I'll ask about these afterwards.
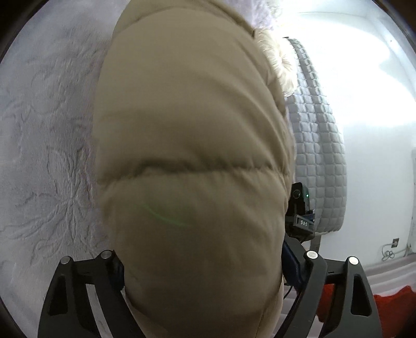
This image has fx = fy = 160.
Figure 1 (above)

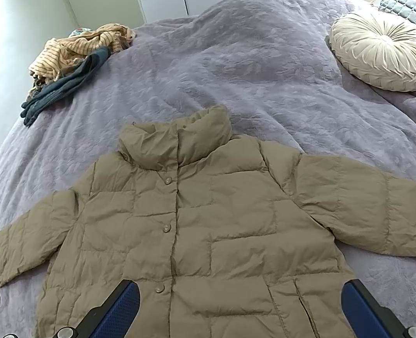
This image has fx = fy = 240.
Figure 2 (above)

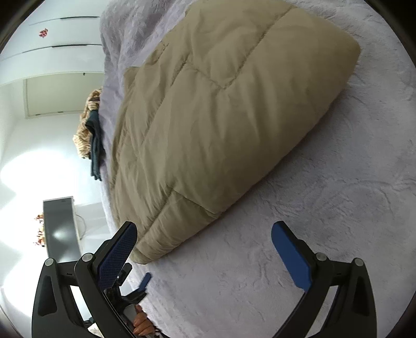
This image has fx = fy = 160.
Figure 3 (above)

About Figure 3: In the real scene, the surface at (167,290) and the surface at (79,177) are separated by 198.5 cm, point to point.
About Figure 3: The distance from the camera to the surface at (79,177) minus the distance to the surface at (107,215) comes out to 73.0 cm.
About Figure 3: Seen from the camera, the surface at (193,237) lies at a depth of 22.3 cm.
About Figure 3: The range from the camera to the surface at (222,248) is 17.8 cm.
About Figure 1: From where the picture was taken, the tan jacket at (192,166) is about 6.1 cm away.
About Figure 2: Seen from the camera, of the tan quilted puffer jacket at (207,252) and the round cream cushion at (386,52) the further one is the round cream cushion.
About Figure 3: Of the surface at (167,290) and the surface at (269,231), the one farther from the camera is the surface at (167,290).
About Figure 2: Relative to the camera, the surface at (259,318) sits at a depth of 24.5 cm.
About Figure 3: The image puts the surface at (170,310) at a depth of 35.2 cm.
